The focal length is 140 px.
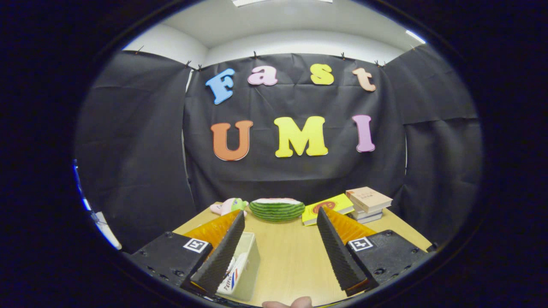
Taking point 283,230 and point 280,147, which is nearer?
point 283,230

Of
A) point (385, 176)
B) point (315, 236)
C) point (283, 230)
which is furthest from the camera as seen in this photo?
point (385, 176)

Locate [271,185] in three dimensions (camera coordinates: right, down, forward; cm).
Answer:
(-4.6, 23.1, 92.3)

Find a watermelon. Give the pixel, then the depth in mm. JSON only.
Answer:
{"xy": [277, 208], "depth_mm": 633}

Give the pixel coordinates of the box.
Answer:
(246, 267)

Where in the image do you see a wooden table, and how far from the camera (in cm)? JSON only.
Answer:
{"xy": [291, 256], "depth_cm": 37.0}

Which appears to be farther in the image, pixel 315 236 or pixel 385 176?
pixel 385 176

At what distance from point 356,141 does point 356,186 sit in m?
0.370

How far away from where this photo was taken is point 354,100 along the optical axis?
805 millimetres

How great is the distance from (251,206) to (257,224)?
0.394 ft

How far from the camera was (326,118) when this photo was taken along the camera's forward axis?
86.4 centimetres

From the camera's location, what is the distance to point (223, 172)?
0.942 metres

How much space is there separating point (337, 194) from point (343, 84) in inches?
36.83

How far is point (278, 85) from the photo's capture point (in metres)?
0.859

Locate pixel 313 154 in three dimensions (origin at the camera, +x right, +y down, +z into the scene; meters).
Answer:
(0.235, -0.010, 0.891)

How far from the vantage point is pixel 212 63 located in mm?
884

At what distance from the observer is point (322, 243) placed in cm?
43.5

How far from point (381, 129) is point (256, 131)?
3.018 feet

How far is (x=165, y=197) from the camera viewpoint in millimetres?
715

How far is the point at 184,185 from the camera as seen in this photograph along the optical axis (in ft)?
2.999
